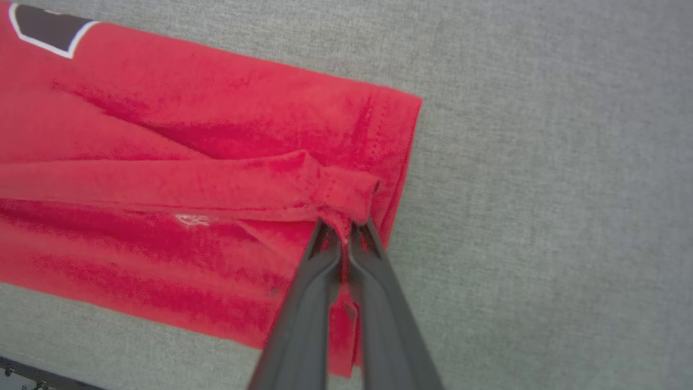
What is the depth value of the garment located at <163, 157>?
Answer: 5.0 in
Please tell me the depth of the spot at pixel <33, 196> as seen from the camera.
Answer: 5.0 in
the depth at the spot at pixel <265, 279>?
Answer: 5.1 in
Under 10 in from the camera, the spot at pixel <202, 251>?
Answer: Yes
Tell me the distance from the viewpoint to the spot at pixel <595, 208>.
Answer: 5.4 in
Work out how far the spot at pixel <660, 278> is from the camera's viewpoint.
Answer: 5.4 in
